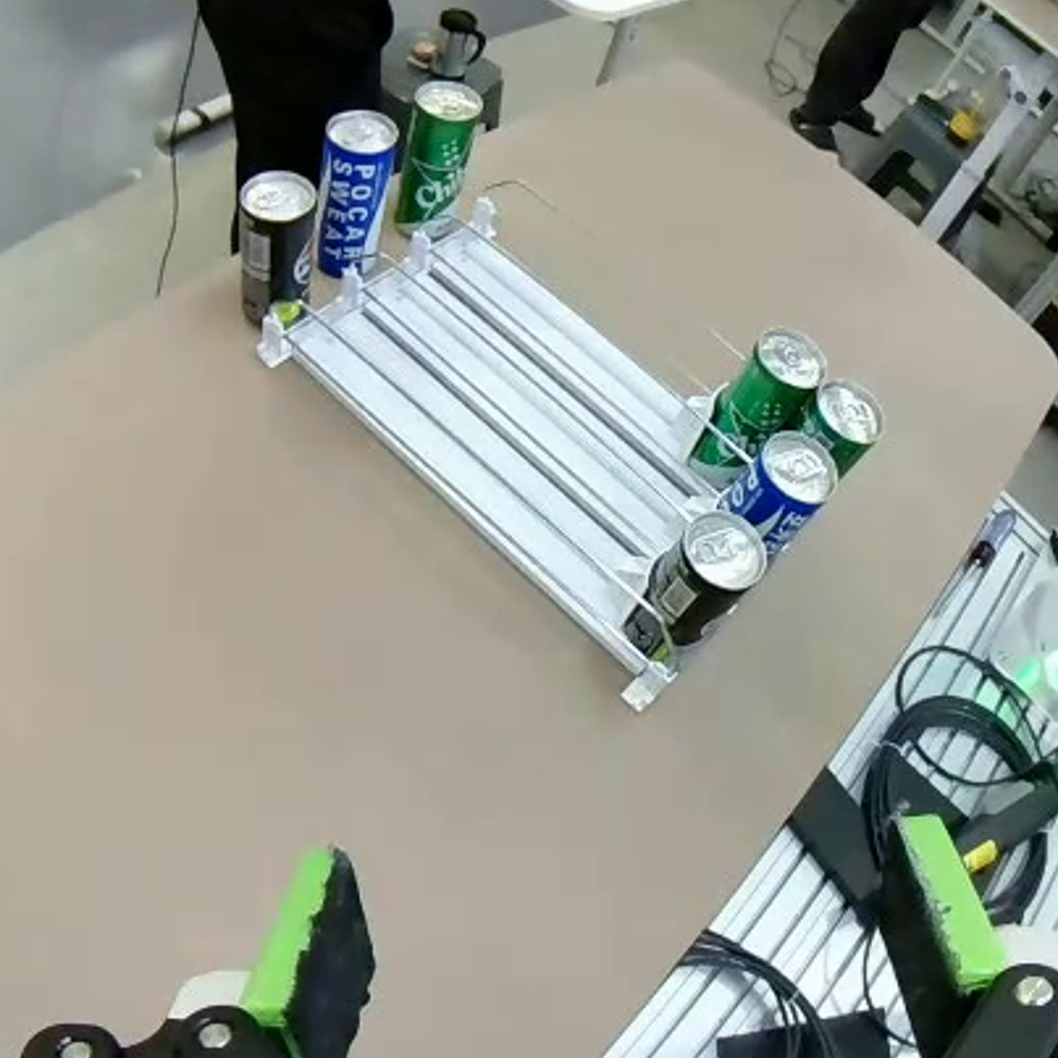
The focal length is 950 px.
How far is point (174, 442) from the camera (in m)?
0.617
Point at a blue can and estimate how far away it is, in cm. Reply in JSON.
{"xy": [791, 476], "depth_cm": 55.8}
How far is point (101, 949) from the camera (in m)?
0.463
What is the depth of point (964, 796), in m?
0.826
